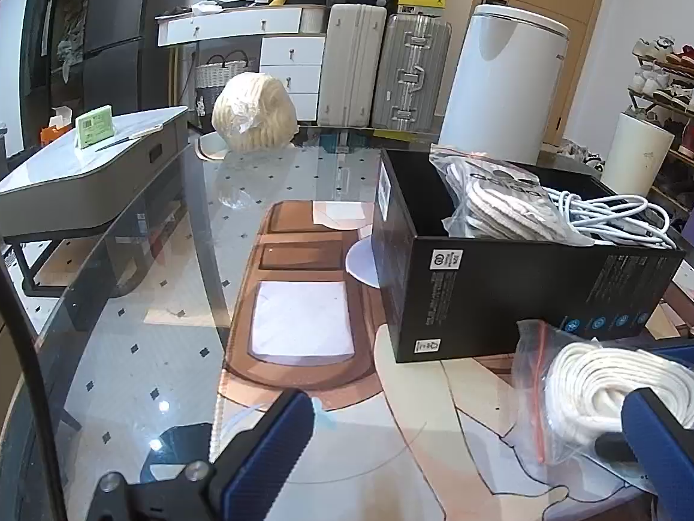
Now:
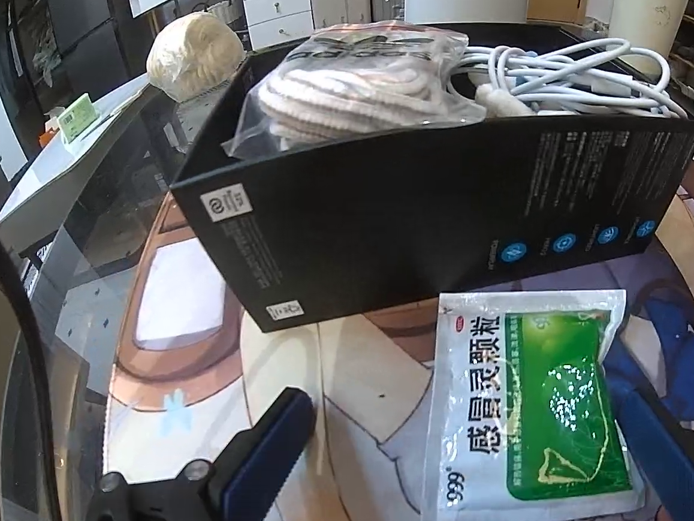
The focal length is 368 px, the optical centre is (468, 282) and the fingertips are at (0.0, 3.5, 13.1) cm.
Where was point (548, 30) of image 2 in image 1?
[581, 178]
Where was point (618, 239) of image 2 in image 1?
[627, 324]
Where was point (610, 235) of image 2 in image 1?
[623, 320]
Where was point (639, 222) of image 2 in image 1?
[640, 313]
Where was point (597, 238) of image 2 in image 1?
[616, 322]
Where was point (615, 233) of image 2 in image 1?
[626, 319]
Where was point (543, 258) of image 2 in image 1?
[586, 331]
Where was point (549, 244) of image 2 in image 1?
[591, 323]
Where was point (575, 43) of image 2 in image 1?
[608, 194]
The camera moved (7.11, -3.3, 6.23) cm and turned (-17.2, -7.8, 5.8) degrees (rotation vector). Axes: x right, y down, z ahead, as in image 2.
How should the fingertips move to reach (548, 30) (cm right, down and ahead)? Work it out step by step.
In image 1: (581, 178)
Lens distortion: large, but it mostly cancels out here
Corrected for the turn = (581, 178) rotated by (17.2, 7.8, -5.8) degrees = (642, 15)
Shift in x = 642 − 548 = 94 px
Pixels from centre = 642 − 468 = 174 px
Depth = (focal length × move right − pixels from centre × move ahead) / shift = (368 × 7.11 − 174 × 6.23) / 94 = (2616.48 − 1084.02) / 94 = 1532.46 / 94 = 16.3 cm
Right of the camera ≈ 4.4 cm
Down from the camera ≈ -13.7 cm
Offset = (right, down, depth) − fingertips = (4.4, -13.7, 16.3) − (0.0, 3.5, 13.1) = (4.4, -17.2, 3.2) cm
Is that point where the fingertips would close? no
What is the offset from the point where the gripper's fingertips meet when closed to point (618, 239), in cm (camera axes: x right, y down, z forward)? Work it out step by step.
In image 1: (627, 324)
Lens distortion: too large to triangulate
Estimated depth ≈ 14.7 cm
Right of the camera ≈ 6.4 cm
Down from the camera ≈ -1.8 cm
Offset = (right, down, depth) − fingertips = (6.4, -1.8, 14.7) − (0.0, 3.5, 13.1) = (6.4, -5.3, 1.6) cm
Is that point where the fingertips would close? no
